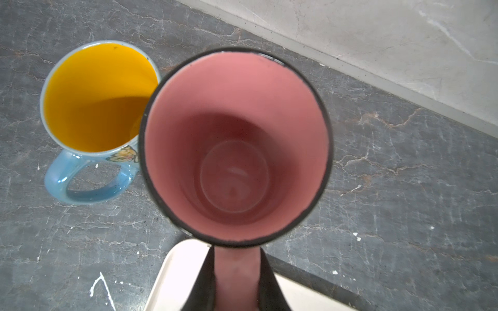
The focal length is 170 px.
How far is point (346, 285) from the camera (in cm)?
22.1
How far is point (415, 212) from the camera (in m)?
0.242
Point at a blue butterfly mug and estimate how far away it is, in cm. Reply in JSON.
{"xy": [99, 85], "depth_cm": 15.6}
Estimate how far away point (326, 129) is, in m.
0.080
